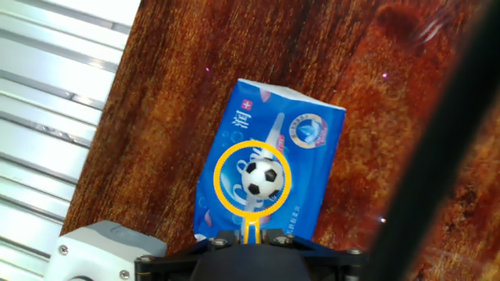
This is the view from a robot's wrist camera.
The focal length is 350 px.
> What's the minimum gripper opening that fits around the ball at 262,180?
Somewhere near 34mm.
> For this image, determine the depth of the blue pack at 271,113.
The depth is 294mm.
